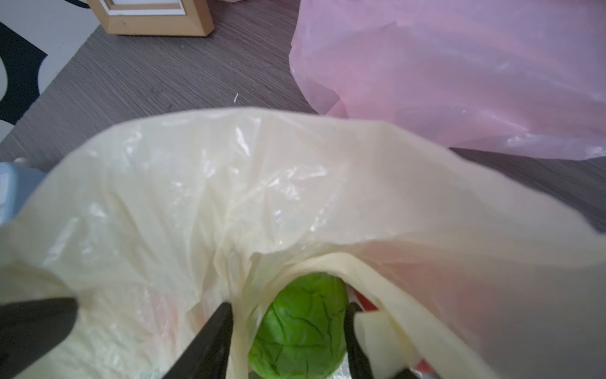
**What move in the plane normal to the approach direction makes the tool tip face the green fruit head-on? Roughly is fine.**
0cm right / 1cm down

